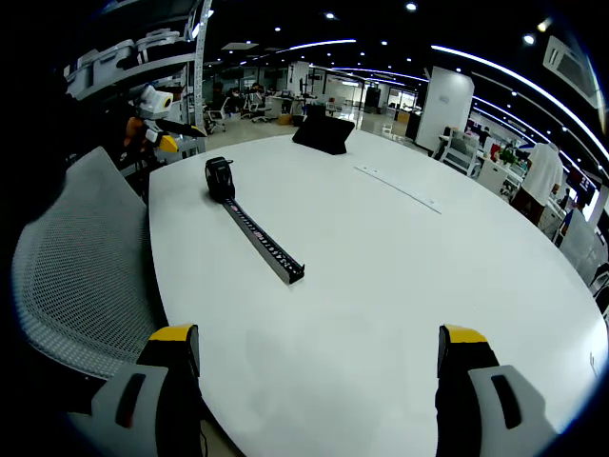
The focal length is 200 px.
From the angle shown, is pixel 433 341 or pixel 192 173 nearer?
pixel 433 341

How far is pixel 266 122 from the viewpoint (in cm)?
483.3

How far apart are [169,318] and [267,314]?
134mm

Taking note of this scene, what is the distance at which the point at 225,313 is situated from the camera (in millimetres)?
217

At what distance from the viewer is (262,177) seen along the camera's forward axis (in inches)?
19.65

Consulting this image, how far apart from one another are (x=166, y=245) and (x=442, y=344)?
0.391 metres

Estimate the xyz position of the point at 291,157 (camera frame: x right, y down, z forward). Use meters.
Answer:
(-0.066, -0.249, 0.629)

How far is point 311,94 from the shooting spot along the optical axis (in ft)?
17.064

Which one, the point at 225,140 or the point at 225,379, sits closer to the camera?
the point at 225,379

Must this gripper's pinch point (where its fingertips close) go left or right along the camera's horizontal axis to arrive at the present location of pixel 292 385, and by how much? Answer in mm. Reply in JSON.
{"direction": "left", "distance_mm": 23}

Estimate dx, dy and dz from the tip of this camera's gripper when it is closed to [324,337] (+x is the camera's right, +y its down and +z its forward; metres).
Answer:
(0.010, 0.057, 0.083)

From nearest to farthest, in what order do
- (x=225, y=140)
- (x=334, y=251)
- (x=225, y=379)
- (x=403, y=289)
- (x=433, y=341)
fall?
(x=225, y=379) → (x=433, y=341) → (x=403, y=289) → (x=334, y=251) → (x=225, y=140)

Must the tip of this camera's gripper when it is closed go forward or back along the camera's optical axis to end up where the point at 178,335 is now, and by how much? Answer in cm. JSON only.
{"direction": "back", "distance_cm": 4.5}

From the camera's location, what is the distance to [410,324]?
0.732 ft

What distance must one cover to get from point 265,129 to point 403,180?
442.5cm

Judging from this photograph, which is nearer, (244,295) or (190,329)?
(190,329)

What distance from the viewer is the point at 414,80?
440.1cm

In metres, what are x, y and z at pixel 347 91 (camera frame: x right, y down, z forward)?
(1.158, -4.538, 5.251)

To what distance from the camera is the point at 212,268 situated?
0.876 ft

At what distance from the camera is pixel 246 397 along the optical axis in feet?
0.475

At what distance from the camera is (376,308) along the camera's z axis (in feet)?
0.790

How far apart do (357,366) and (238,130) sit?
4.913 metres

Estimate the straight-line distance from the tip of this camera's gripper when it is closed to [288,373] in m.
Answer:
0.100

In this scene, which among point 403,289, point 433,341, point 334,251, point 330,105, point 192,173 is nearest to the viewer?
point 433,341

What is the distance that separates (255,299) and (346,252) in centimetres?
15.8

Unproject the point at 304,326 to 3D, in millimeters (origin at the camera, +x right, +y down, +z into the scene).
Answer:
(-8, 108, 218)

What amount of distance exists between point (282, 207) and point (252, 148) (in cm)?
43.5
